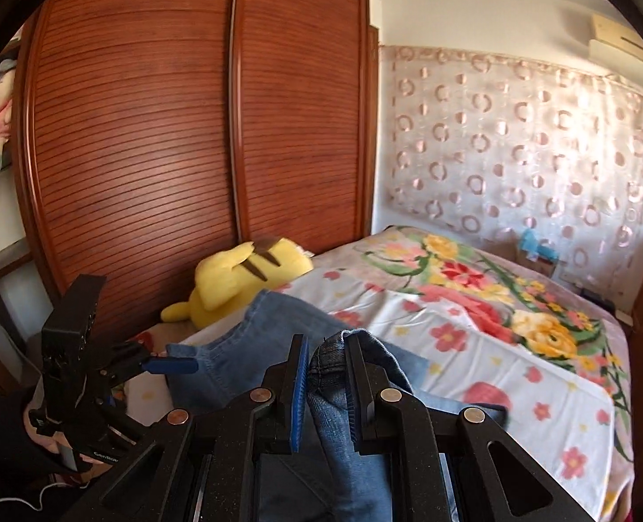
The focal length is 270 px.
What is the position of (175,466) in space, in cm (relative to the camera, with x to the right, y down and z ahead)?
(-3.6, 4.9, 4.5)

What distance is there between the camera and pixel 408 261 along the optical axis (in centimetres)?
114.7

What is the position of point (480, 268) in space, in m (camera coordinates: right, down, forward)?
(0.745, 0.028, 1.139)

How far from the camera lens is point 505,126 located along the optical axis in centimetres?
143.5

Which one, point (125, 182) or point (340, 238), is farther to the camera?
point (340, 238)

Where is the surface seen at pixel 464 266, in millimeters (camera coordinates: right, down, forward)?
(663, 17, 1156)

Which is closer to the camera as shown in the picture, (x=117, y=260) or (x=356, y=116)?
(x=117, y=260)

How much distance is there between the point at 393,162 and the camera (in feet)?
7.025

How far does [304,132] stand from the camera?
3.184 ft

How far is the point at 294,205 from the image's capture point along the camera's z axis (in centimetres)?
105.9

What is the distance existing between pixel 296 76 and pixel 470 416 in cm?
107.3

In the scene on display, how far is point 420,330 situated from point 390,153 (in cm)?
205.4

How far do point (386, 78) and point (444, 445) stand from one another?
2.461m

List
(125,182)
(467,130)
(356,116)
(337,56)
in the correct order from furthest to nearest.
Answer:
(467,130) > (356,116) > (337,56) > (125,182)

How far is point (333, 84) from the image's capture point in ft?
3.215

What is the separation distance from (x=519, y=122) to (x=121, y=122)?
2.137 m

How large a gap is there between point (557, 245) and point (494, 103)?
3.588ft

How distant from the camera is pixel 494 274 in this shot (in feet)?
3.579

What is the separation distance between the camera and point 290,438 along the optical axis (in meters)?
0.064

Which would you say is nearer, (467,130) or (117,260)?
(117,260)

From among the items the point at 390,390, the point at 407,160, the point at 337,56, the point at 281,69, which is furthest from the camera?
the point at 407,160

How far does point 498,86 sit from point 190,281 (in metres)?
2.173

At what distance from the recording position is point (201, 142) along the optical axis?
721 millimetres
